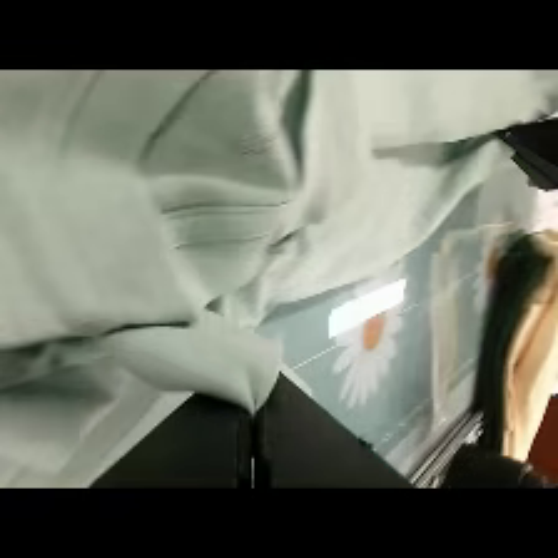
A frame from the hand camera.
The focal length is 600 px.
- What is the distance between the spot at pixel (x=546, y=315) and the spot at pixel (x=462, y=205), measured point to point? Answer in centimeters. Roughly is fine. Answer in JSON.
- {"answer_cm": 25}
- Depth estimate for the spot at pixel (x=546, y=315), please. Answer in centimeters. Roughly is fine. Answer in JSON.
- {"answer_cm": 74}
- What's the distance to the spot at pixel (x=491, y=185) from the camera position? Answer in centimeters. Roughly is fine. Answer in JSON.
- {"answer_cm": 65}
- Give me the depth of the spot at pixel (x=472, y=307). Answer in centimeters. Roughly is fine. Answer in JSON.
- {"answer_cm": 68}
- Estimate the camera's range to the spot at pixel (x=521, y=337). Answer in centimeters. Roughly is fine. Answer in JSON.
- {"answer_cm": 75}
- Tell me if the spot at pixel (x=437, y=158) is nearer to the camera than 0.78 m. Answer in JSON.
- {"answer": true}
